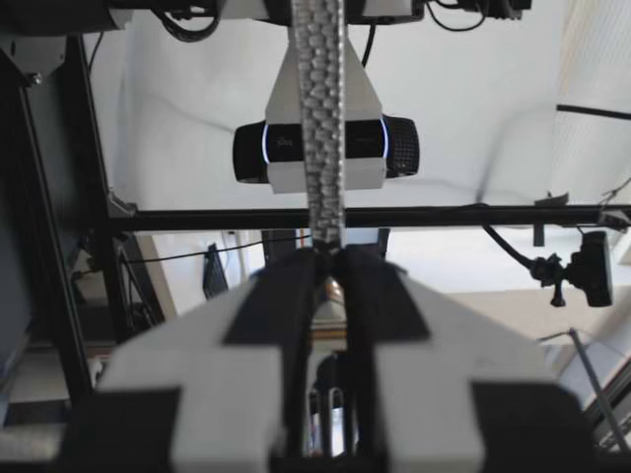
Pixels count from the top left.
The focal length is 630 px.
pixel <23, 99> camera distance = 506 millimetres
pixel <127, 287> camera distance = 816 millimetres
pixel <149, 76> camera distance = 786 millimetres
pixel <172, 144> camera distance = 802 millimetres
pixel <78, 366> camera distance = 642 millimetres
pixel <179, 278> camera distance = 1215 millimetres
